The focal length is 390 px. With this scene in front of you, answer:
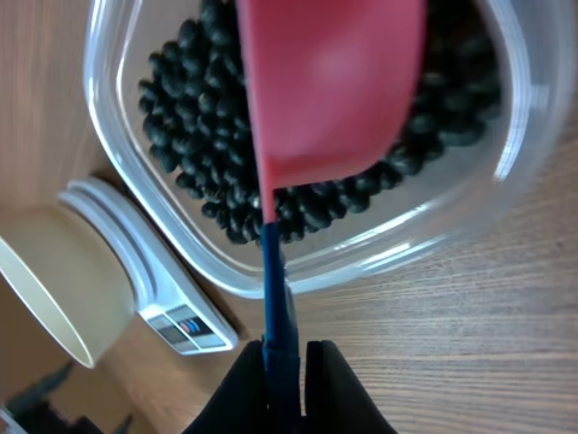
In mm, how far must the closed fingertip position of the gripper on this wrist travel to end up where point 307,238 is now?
69

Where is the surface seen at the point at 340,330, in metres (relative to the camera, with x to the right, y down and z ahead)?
(0.036, 0.079, 0.271)

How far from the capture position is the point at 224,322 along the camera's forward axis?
14.25 inches

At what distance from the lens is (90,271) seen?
0.326 meters

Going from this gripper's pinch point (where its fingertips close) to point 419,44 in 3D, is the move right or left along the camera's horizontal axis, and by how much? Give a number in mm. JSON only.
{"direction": "right", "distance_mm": 32}

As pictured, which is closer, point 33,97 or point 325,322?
point 325,322

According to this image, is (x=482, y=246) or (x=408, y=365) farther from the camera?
(x=408, y=365)

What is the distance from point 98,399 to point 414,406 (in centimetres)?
101.0

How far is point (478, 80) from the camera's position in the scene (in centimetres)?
9.5

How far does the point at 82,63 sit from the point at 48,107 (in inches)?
4.34

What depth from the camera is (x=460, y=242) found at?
17.6 centimetres

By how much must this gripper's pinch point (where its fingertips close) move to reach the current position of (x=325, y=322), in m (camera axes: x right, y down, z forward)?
(0.025, 0.040, 0.180)

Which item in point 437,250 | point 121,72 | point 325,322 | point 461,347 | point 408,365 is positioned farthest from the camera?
point 325,322

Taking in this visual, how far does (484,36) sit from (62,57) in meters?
0.327

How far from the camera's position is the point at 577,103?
0.122 m

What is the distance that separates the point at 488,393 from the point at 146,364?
62.8 cm

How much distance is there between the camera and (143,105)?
167 millimetres

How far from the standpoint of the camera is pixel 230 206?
0.170 metres

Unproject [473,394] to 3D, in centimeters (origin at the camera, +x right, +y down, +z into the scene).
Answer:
(10.6, 10.2, 22.2)

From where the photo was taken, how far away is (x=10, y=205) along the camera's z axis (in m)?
0.708

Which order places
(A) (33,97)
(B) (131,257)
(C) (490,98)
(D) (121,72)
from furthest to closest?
(A) (33,97), (B) (131,257), (D) (121,72), (C) (490,98)

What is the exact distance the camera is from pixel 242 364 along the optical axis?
78 mm

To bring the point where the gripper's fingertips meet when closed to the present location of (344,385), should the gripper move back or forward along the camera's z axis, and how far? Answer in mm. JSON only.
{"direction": "back", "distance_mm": 26}

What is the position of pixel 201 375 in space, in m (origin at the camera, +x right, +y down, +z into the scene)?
(-0.117, 0.214, 0.527)

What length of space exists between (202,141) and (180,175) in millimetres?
24

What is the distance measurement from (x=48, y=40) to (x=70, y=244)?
0.535 feet

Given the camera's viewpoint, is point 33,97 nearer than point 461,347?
No
